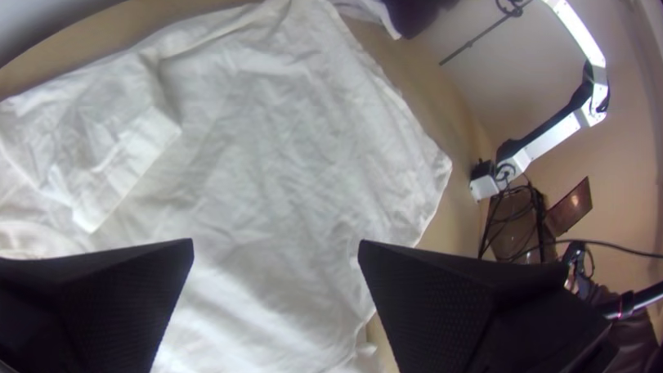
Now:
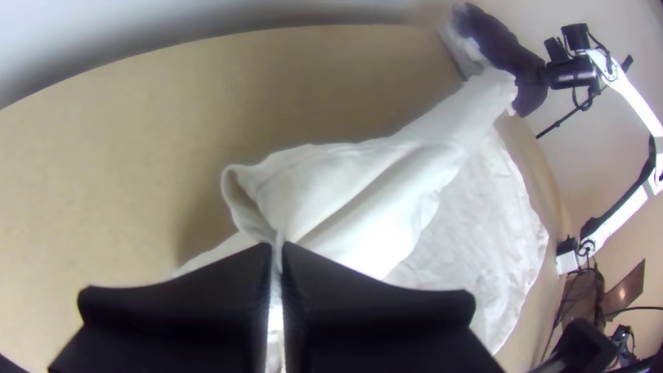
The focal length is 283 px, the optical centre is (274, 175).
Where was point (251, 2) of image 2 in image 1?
out of view
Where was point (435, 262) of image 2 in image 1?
[265, 219]
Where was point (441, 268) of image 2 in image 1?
[274, 224]
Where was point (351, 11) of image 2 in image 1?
out of view
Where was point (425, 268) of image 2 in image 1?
[250, 228]
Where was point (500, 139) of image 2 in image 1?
[376, 65]
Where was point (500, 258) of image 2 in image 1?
[373, 197]
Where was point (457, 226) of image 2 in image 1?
[298, 174]
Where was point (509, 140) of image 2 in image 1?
[391, 64]
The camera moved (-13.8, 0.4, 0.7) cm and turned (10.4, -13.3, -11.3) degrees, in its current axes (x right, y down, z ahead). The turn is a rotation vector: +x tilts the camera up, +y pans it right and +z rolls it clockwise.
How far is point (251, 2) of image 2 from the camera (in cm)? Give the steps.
Same point in image 1: out of view, so can't triangulate
Estimated depth ≈ 50.1 cm
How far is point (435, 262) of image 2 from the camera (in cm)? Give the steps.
Same point in image 1: (265, 219)
Lens distortion: too large to triangulate
Estimated depth ≈ 27.0 cm
